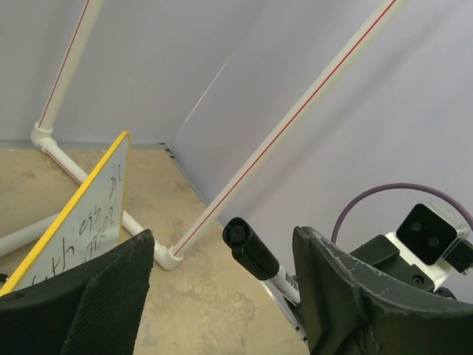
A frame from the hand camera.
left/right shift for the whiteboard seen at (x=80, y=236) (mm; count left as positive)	+164
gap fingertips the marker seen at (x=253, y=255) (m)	0.02
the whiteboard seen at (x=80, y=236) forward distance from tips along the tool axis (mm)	96
